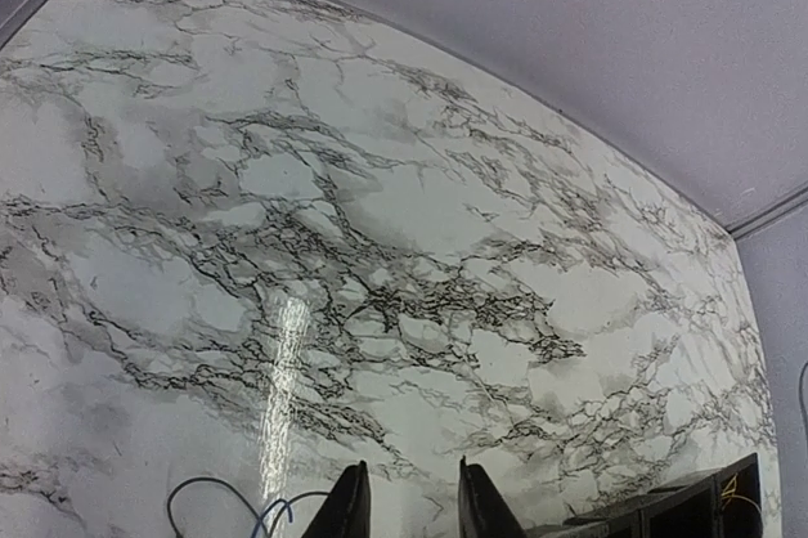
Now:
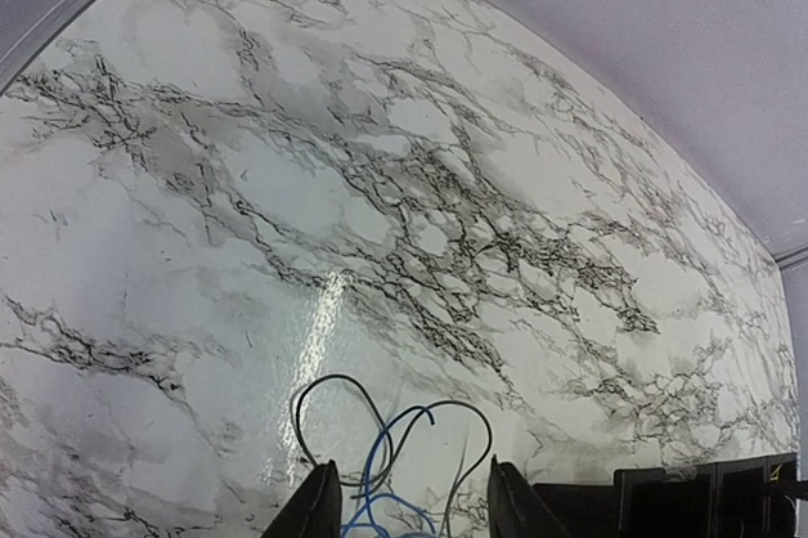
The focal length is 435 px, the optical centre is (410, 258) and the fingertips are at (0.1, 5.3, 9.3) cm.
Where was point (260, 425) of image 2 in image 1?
[141, 526]
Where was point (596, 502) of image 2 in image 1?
out of view
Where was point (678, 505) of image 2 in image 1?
out of view
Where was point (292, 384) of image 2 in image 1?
[164, 486]
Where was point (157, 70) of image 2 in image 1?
[8, 181]
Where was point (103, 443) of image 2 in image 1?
out of view
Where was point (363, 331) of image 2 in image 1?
[226, 425]
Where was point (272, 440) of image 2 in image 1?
out of view
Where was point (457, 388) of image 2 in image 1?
[334, 468]
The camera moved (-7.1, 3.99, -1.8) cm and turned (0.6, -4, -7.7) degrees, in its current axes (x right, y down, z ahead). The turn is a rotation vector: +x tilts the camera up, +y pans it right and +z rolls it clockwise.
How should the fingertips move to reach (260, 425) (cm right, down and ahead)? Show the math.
Match in image 1: (141, 526)
Lens distortion: too large to triangulate
Estimated depth: about 19.0 cm
Right of the camera: about -7.2 cm
Down from the camera: about 8.0 cm
Offset = (right, down, depth) - fingertips = (-7.2, 8.0, 19.0) - (0.1, 5.3, 9.3) = (-7.3, 2.7, 9.7) cm
Is that point where the fingertips would close? no
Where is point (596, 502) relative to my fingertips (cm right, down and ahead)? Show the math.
Match in image 1: out of view, so can't triangulate
Estimated depth: about 19.0 cm
Right of the camera: about 9.8 cm
Down from the camera: about 12.9 cm
Offset = (right, down, depth) - fingertips = (9.8, 12.9, 19.0) - (0.1, 5.3, 9.3) = (9.7, 7.6, 9.7) cm
Is that point where the fingertips would close? no
